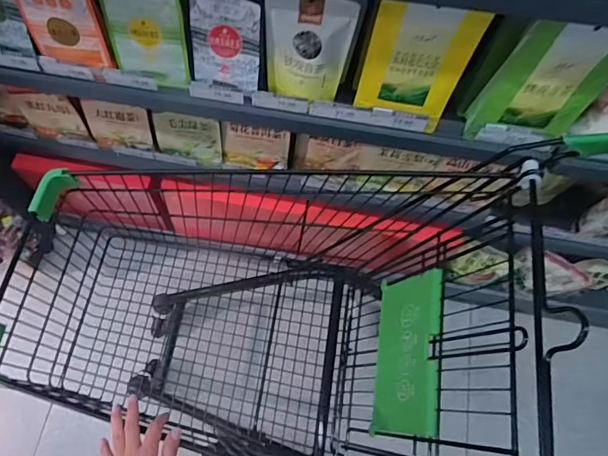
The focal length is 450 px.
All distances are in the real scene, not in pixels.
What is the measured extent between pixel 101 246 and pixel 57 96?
0.32m

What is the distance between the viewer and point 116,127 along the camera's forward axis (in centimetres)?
94.8

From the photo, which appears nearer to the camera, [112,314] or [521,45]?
[521,45]

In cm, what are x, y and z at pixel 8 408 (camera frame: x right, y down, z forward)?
(-83.1, 50.8, 114.8)

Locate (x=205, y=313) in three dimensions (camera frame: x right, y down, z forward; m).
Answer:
(-0.217, 0.185, 0.942)

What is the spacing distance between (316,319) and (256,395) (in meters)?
0.21

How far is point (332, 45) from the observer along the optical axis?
0.72 m

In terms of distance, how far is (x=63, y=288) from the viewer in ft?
2.56

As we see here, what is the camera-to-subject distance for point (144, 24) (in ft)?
2.36

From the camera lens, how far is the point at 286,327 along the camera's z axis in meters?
0.97

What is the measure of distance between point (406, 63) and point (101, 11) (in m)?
0.49

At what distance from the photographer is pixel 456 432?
61.8cm

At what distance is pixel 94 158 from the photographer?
105.8 cm

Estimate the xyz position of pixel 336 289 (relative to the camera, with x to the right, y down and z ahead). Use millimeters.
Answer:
(69, 144, 1045)

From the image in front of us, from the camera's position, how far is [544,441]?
1.649ft

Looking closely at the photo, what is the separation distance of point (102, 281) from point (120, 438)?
0.45m

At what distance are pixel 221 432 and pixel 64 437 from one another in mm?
611

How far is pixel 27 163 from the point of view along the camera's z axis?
109.6cm

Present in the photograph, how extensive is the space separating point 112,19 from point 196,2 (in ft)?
0.49

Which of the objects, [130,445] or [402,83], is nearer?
[130,445]

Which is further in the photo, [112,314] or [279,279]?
[279,279]

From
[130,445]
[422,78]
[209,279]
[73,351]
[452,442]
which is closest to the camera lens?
[130,445]

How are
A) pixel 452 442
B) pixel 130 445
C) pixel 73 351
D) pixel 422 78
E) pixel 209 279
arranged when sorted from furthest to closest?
pixel 209 279 → pixel 73 351 → pixel 422 78 → pixel 452 442 → pixel 130 445
